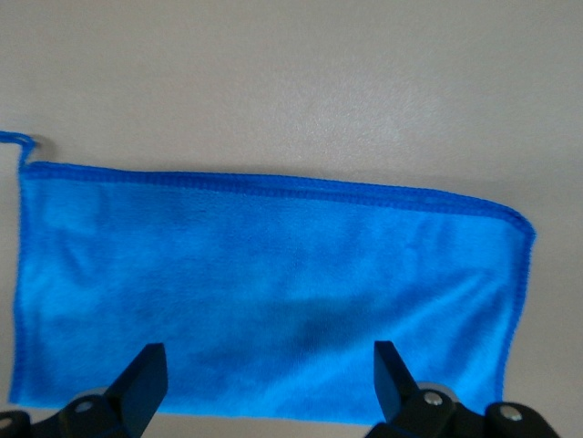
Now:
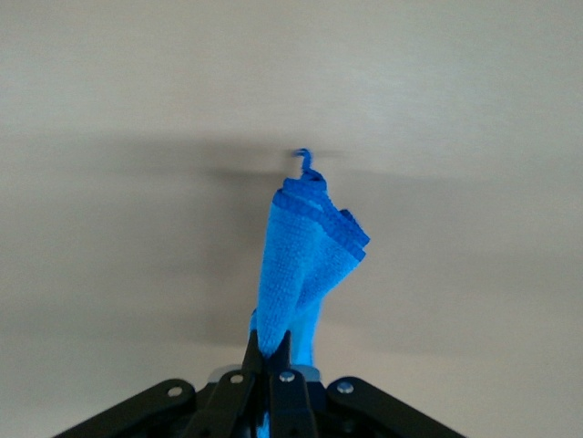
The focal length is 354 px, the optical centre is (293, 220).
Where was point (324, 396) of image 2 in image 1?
on the gripper
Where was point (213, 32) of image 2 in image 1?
out of view
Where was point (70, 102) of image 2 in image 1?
out of view
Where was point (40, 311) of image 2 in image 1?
out of view
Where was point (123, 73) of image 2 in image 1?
out of view
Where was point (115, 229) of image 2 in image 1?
out of view
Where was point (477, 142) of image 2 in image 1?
[427, 123]
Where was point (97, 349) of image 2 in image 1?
out of view
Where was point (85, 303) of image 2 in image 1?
out of view
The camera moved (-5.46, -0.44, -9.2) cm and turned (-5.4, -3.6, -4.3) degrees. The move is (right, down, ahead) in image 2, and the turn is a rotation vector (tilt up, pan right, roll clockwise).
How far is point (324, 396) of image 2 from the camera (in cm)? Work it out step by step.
Same point in image 1: it moves with the camera, so can't triangulate
Estimated depth ≈ 11.1 cm
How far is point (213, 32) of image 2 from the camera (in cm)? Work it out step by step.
Same point in image 1: out of view, so can't triangulate
Estimated depth ≈ 26.3 cm
